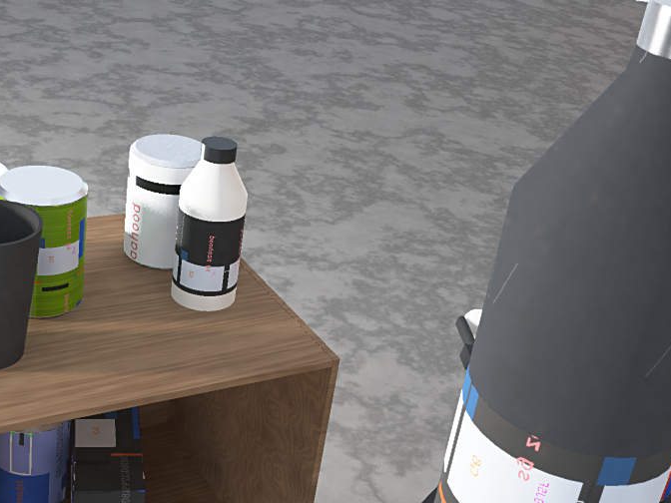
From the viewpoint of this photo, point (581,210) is 13.8 inches away.
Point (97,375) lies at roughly 30.7 inches from the camera.
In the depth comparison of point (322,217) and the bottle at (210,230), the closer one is the bottle at (210,230).
